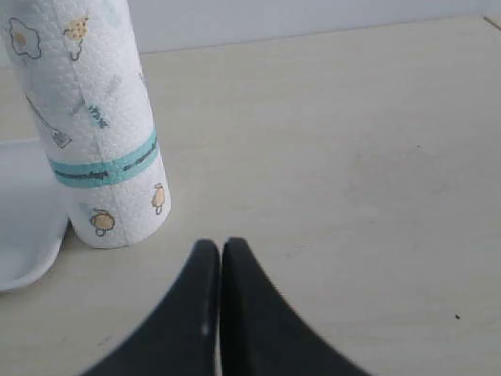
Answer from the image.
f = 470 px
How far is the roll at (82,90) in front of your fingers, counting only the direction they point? Around 19 centimeters
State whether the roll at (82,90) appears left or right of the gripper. Left
